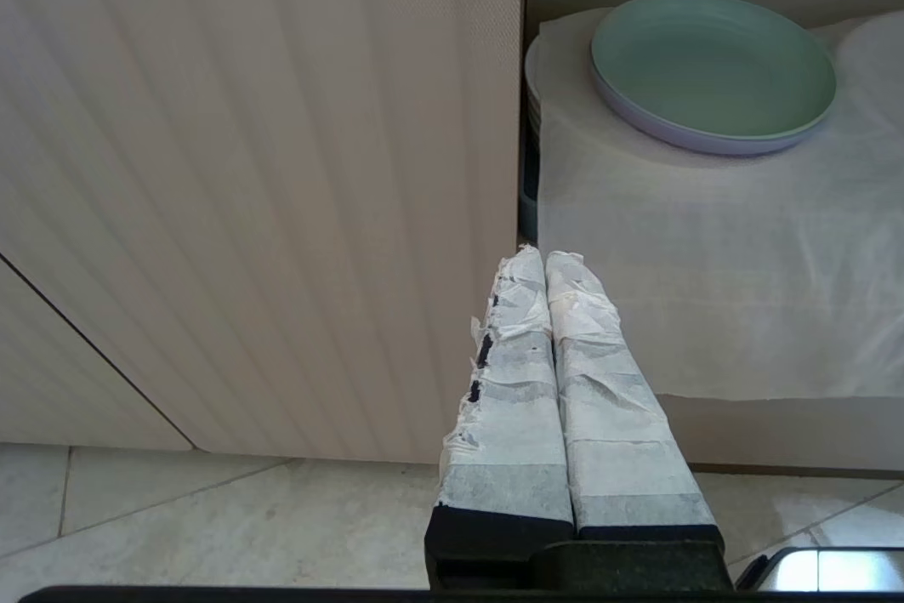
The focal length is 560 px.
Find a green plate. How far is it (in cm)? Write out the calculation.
Pixel: (713, 72)
Edges: (589, 48), (832, 100)
Apparent size = √((832 − 589)² + (100 − 48)²) = 249 px
Real size ≈ 19.5 cm
Depth = focal length × real size ÷ apparent size = 560 × 19.5 ÷ 249 = 43.9 cm
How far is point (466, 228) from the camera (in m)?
0.378
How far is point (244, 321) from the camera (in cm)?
47.1
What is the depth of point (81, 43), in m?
0.287
